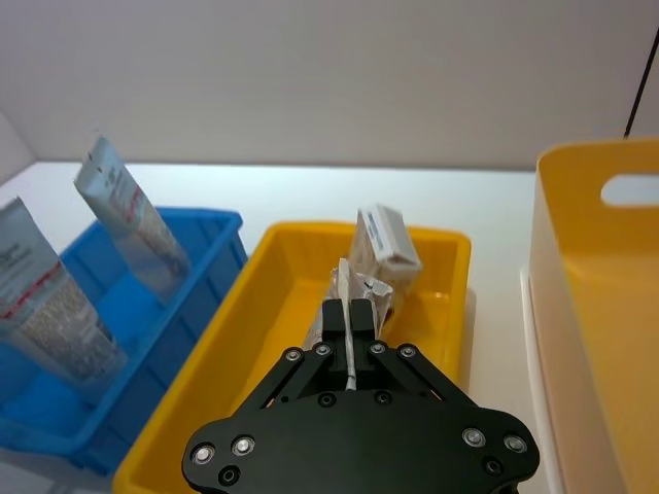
Checking: how far is the surface at (x=583, y=414) from the surface at (x=397, y=447)?
Estimated: 0.141 m.
Checking: how far is the surface at (x=246, y=42) from the surface at (x=625, y=160)?
Estimated: 0.407 m.
Checking: how far is the surface at (x=551, y=373) from the surface at (x=235, y=84)?
Estimated: 0.472 m.
In terms of distance to the camera, which is greater: the surface at (x=397, y=447) or the surface at (x=246, y=42)?
Looks like the surface at (x=246, y=42).
